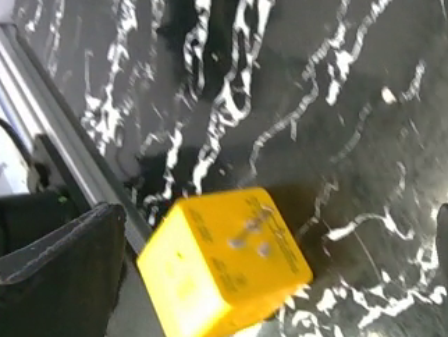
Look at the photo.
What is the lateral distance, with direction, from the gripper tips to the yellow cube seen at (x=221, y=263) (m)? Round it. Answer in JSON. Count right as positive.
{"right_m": -0.03}

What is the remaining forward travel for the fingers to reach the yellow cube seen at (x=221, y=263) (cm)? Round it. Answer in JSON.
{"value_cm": 4}

